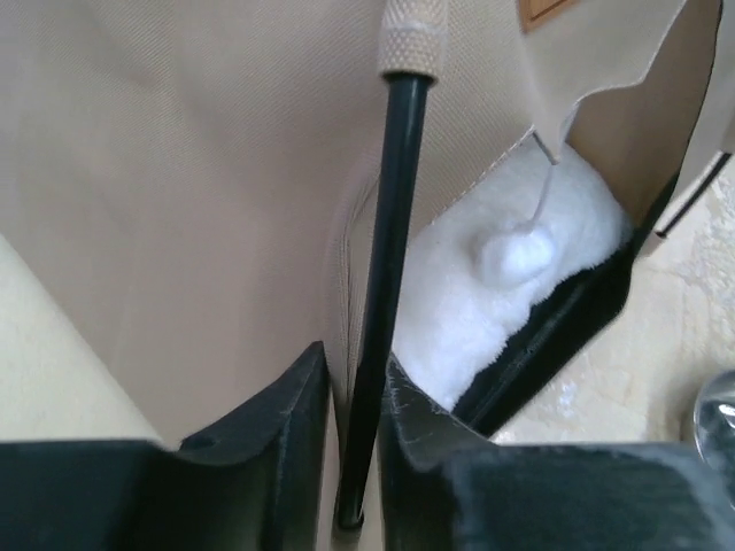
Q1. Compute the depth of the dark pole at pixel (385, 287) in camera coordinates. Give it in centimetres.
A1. Approx. 9 centimetres

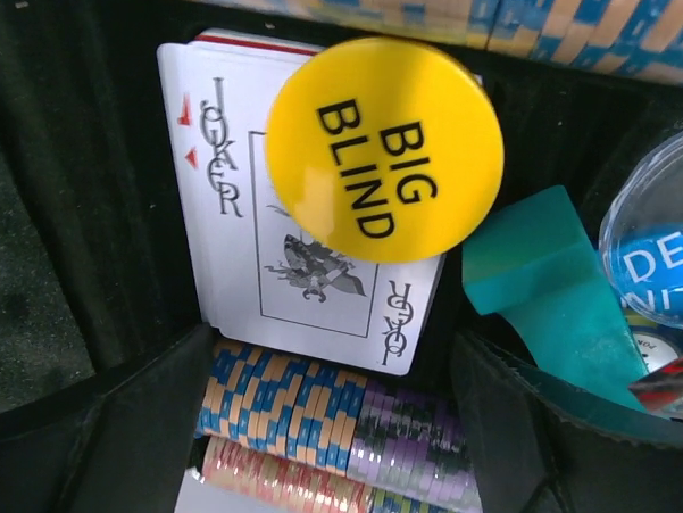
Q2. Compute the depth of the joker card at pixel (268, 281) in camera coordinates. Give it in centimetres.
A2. Approx. 13 centimetres

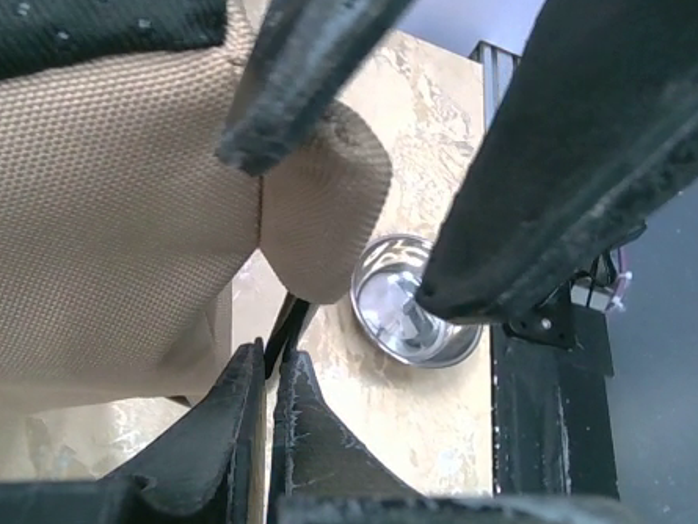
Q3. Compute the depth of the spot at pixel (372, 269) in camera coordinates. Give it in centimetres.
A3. Approx. 52 centimetres

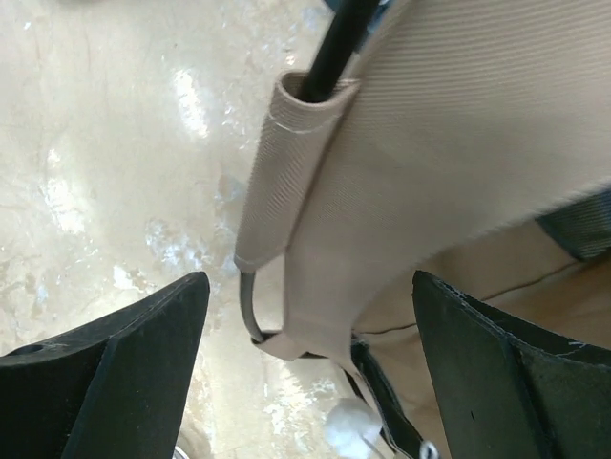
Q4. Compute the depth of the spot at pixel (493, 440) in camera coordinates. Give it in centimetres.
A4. Approx. 8 centimetres

